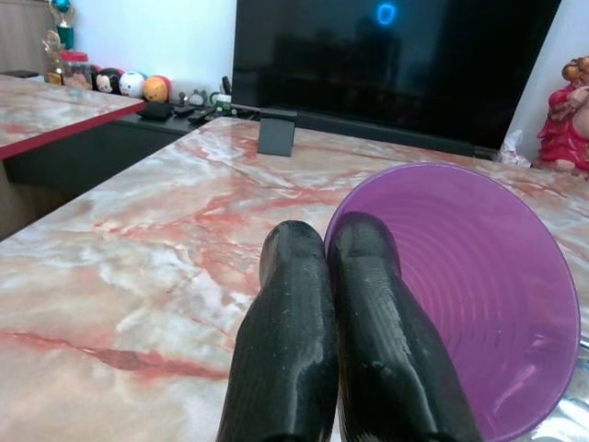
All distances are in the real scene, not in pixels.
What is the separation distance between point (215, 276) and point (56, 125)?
1.778ft

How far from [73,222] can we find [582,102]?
1381 mm

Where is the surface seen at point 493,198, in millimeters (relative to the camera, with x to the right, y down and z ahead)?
(61, -7, 113)

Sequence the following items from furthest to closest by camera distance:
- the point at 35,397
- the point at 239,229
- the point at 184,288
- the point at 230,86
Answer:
the point at 230,86 → the point at 239,229 → the point at 184,288 → the point at 35,397

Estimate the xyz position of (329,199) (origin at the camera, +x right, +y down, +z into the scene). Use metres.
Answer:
(0.049, -0.032, 0.516)

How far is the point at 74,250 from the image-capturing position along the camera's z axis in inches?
13.56

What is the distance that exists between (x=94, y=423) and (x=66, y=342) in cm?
7.0

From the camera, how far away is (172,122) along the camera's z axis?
1.257 m

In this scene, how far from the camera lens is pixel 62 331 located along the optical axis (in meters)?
0.261

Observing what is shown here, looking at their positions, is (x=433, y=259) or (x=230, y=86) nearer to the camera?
(x=433, y=259)

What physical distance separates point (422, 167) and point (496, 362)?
64mm

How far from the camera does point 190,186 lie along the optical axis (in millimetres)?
499

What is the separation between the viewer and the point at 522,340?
0.110 m

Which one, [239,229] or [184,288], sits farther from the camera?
[239,229]

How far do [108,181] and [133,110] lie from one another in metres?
0.469

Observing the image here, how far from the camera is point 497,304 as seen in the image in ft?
0.396

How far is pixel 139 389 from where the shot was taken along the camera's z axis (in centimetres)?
23.0

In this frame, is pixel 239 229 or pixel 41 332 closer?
pixel 41 332

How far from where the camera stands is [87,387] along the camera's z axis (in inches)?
8.91

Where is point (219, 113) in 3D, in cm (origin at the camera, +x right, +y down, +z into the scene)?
(-27.4, -39.7, 135.5)

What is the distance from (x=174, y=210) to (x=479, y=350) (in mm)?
379

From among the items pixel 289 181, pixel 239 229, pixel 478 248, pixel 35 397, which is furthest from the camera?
pixel 289 181

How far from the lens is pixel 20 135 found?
601 millimetres
